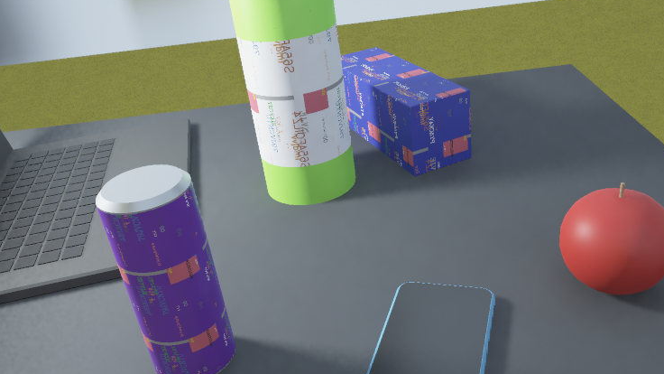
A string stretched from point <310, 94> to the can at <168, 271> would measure 233 mm.
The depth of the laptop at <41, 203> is 633 mm.
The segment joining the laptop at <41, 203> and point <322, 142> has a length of 295 mm.
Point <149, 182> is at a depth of 356 mm.
